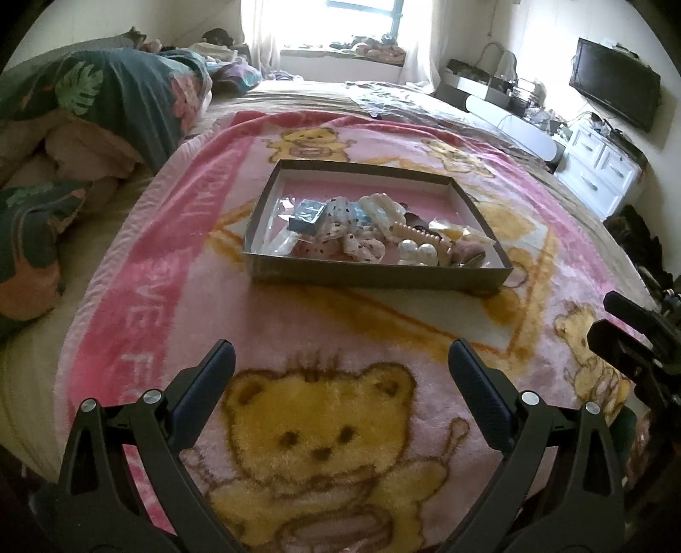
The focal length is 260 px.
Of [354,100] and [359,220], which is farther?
[354,100]

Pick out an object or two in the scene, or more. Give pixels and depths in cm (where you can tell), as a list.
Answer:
- pearl clip [419,251]: 26.6 cm
- pink blanket [323,425]: 16.9 cm
- small blue box [307,217]: 26.3 cm
- wall television [616,89]
- shallow dark cardboard box [375,277]: 25.5 cm

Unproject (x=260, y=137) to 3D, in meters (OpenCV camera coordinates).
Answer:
(-0.189, -0.317, 0.542)

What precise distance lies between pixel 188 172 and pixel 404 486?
0.55m

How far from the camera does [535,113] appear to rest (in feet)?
4.67

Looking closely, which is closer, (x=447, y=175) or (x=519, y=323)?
(x=519, y=323)

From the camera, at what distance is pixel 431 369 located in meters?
0.21

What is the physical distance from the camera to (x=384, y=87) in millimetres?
1394

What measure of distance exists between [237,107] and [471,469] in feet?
3.69

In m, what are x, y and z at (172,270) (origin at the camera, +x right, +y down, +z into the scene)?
(-0.195, -0.001, 0.259)

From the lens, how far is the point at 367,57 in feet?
6.82

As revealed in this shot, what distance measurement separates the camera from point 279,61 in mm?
1938

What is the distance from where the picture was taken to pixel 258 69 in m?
1.85

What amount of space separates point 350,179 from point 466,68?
9.882 feet

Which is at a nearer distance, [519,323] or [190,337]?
[190,337]

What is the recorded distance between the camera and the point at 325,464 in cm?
14.8

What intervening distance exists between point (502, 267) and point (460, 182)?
290mm

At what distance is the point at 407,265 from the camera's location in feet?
0.81
